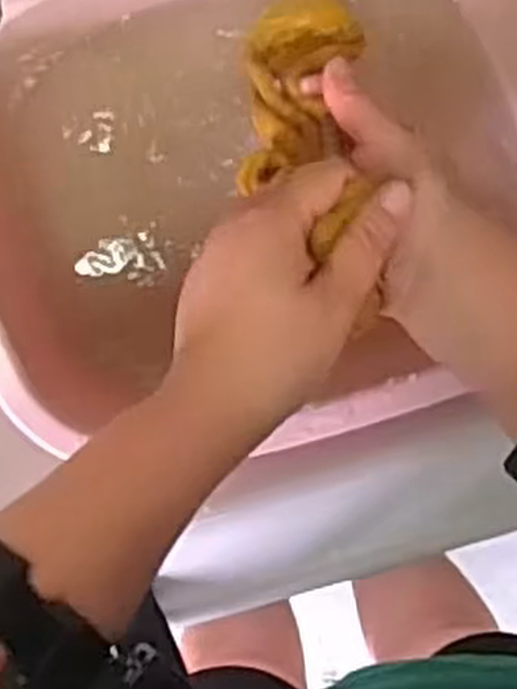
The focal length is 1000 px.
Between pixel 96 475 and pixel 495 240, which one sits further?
pixel 495 240

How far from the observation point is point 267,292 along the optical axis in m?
0.41

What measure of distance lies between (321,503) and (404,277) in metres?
0.16

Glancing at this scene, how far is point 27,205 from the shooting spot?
0.61m

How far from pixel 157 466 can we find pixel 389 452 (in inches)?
8.59

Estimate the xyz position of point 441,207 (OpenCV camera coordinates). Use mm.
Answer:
(81, -61, 447)

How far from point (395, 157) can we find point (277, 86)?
119 mm

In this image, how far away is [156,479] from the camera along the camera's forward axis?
380 millimetres

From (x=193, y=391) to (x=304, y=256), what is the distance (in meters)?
0.07

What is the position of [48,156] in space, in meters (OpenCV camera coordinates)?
(-0.132, -0.118, 0.615)

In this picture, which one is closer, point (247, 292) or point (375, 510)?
point (247, 292)

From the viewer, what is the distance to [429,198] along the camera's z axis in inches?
17.70

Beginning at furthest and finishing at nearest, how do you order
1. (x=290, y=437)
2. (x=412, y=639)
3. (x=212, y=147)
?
(x=412, y=639) > (x=212, y=147) > (x=290, y=437)

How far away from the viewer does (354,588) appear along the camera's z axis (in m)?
1.13

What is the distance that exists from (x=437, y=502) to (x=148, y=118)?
27.9cm

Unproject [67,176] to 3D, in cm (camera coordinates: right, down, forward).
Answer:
(-12.1, -10.7, 62.3)

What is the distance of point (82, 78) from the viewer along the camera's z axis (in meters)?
0.62

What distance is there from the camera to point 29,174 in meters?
0.61

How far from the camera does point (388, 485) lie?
0.57 metres

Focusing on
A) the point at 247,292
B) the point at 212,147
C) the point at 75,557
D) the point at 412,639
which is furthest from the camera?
the point at 412,639

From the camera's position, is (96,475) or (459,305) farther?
(459,305)

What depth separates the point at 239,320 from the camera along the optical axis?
40.8 cm

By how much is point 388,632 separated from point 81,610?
0.71 metres
